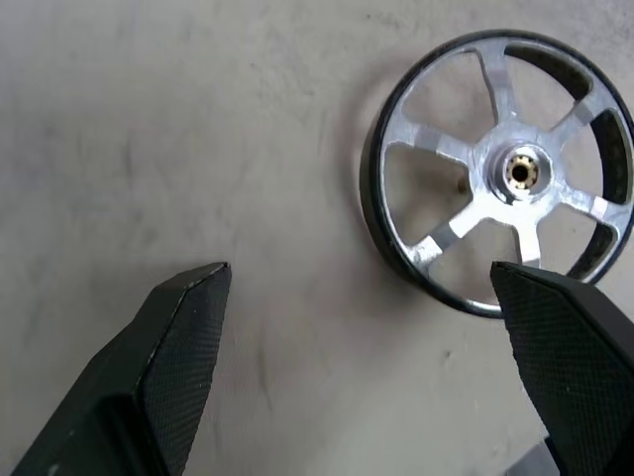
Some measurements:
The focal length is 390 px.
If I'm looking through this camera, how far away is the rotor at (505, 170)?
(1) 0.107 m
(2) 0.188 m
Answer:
1
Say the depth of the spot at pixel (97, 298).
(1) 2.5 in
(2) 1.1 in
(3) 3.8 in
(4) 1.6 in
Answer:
3
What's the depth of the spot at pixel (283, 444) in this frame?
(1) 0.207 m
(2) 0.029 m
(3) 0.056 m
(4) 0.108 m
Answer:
4
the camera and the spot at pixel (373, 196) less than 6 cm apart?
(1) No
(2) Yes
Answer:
1
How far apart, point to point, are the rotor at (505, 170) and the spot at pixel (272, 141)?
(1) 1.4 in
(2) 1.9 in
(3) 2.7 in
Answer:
3
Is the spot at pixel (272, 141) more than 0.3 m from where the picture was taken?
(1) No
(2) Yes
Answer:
1
